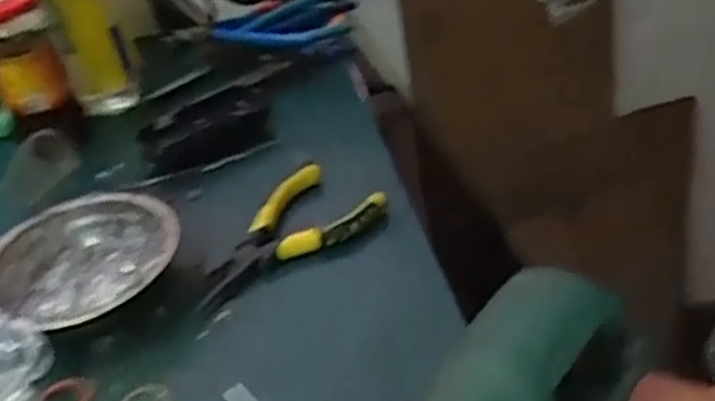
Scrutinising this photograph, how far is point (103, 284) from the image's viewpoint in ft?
1.75

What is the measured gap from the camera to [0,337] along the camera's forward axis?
483 mm

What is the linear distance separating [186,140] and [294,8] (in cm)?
16.4

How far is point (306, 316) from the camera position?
513mm

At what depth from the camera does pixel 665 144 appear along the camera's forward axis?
0.90 meters

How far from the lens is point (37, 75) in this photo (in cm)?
65.6

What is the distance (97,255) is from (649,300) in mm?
812

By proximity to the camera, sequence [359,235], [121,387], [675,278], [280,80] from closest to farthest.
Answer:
[121,387] → [359,235] → [280,80] → [675,278]

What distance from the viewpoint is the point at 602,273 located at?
41.98 inches

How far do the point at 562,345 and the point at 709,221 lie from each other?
3.124 feet

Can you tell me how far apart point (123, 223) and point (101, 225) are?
15 mm

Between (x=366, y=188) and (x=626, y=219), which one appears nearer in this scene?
(x=366, y=188)

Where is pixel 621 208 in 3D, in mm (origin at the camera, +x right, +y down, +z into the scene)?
(310, 9, 951)

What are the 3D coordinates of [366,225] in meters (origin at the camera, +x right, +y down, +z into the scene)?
(0.006, 0.017, 0.558)

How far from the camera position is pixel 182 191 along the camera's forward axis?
63.4 centimetres

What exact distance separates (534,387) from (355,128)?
0.47m

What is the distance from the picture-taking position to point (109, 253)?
575 millimetres

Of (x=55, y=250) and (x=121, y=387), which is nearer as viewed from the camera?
(x=121, y=387)

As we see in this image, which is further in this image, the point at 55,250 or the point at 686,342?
the point at 686,342

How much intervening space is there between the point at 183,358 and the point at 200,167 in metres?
0.19

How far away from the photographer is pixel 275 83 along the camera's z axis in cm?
66.6

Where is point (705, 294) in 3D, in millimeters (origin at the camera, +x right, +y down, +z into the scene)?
(490, 132, 1135)

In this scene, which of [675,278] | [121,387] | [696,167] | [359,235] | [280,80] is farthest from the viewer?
[675,278]
